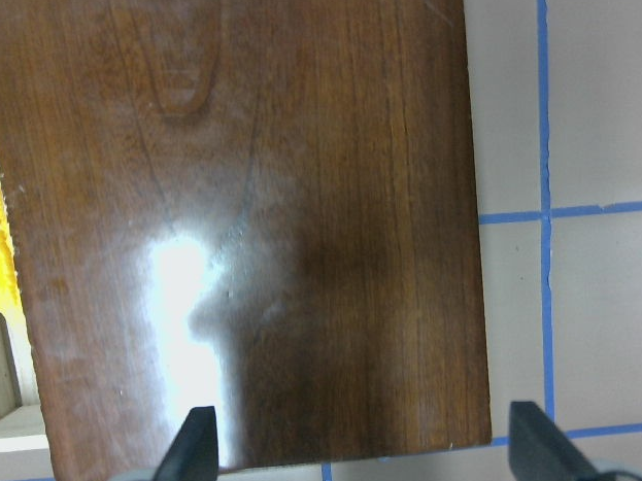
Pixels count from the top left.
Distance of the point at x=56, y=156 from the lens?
10.1 in
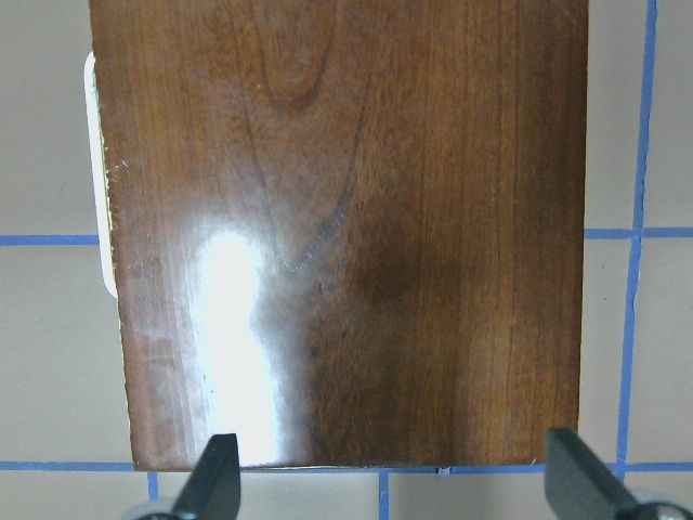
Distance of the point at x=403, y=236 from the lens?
10.7 in
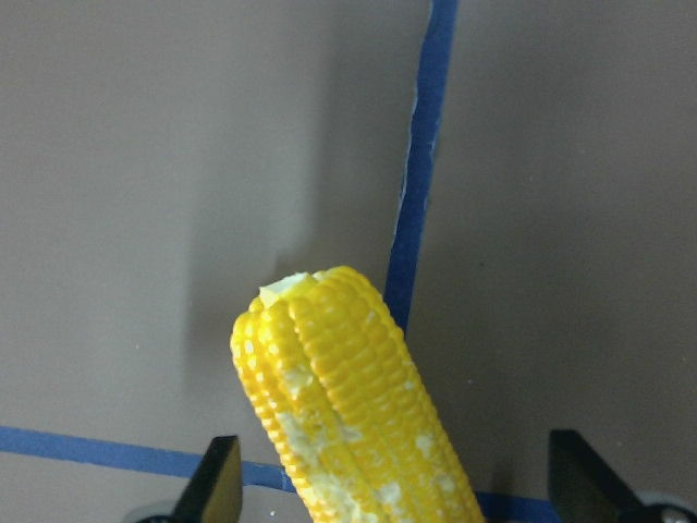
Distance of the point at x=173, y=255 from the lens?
7.1 in
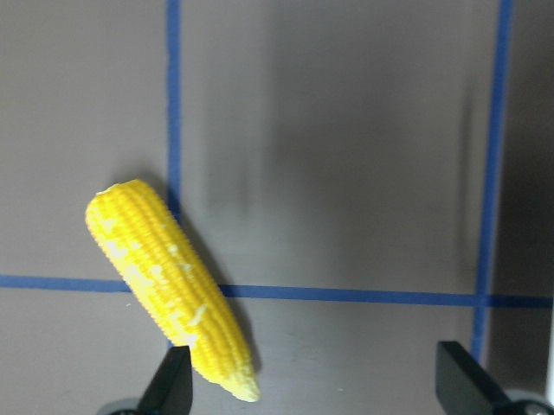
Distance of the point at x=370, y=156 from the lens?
11.9 in
